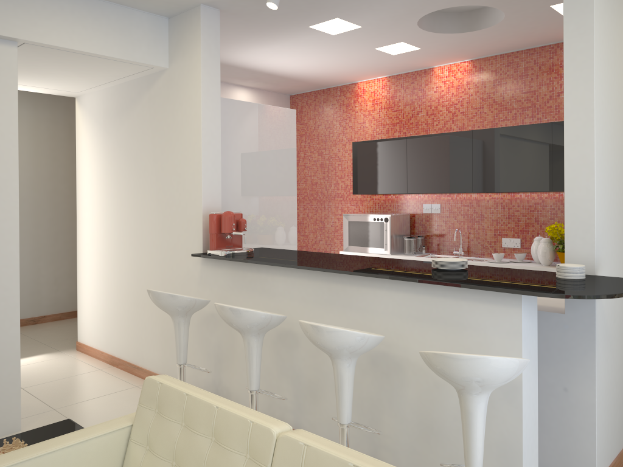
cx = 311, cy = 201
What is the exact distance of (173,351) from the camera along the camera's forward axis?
4.59m

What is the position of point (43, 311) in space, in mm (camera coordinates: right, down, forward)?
(-3595, 1475, 7224)

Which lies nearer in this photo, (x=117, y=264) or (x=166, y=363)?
(x=166, y=363)

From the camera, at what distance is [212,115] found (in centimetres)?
436

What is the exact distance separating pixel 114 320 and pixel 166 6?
3013 mm

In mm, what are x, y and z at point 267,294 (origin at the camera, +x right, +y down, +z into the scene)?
(-304, 649, 3760)

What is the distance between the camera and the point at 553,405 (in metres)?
3.05

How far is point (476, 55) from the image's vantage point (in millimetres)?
5875

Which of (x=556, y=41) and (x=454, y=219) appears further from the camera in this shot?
(x=454, y=219)

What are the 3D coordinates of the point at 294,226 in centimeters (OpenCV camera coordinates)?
(-16, 24, 529)

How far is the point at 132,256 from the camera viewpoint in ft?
16.6

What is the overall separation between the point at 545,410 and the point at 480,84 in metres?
3.86

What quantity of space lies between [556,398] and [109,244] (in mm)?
4166

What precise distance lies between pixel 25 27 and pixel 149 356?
2.88 m

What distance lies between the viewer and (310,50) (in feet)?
18.5

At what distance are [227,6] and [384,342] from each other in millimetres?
2910

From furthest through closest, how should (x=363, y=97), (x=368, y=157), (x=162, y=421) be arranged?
(x=363, y=97)
(x=368, y=157)
(x=162, y=421)

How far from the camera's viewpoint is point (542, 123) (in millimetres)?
5168

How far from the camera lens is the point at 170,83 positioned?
15.0 ft

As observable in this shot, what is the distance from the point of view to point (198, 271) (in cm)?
433

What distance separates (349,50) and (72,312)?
5201mm

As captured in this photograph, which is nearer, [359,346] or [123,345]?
[359,346]

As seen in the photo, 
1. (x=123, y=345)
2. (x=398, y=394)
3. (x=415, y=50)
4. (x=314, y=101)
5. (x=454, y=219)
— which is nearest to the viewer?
(x=398, y=394)
